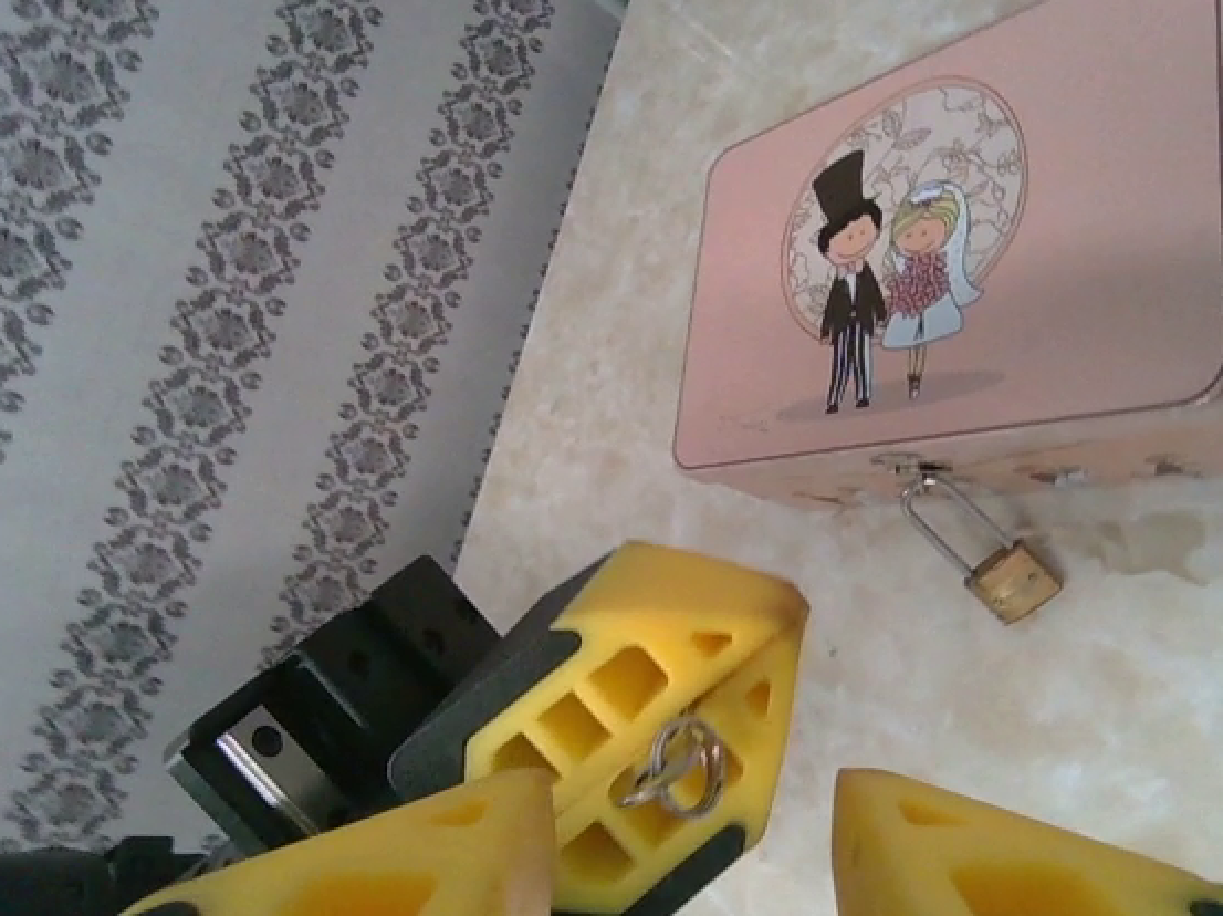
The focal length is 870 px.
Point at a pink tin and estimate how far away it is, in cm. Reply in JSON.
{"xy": [1042, 229], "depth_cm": 31.0}
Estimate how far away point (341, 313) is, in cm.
69.0
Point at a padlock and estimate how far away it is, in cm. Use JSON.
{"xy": [1009, 578], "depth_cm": 35.5}
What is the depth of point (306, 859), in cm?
7.1
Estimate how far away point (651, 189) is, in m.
0.648
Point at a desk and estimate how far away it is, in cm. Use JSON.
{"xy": [1219, 698], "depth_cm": 30.9}
